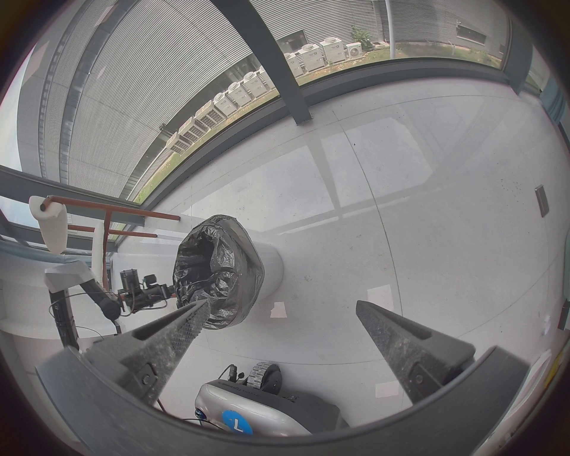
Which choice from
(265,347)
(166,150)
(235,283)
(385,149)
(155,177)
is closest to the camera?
(235,283)

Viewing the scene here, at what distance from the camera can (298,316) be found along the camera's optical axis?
44.5 cm

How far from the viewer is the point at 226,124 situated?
0.60 meters

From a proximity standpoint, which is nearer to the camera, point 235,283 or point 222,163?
point 235,283

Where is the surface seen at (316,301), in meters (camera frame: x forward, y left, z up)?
(0.430, -0.096, -0.216)

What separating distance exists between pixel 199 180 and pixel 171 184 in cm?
23.7

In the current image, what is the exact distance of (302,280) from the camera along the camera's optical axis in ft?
1.50

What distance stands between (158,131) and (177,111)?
14.8cm

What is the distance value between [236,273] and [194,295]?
0.13 m

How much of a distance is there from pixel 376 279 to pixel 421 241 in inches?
6.39

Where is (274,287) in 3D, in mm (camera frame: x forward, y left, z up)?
(457, 31, -180)

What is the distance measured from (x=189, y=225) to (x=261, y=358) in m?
0.69

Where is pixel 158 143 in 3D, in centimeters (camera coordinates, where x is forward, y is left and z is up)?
(56.5, 62.3, 42.0)

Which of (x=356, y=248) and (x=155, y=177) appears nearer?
(x=356, y=248)

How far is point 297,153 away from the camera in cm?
51.0

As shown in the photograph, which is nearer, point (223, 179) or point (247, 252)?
point (247, 252)

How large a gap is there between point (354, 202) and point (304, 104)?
1.233 ft

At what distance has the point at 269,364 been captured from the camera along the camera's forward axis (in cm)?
41.0

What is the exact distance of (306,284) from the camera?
1.479ft

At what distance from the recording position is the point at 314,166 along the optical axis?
478 millimetres

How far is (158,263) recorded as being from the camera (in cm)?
84.4

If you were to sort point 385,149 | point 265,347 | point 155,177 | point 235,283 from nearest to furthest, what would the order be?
point 235,283 → point 385,149 → point 265,347 → point 155,177

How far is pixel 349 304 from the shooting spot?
1.284 ft
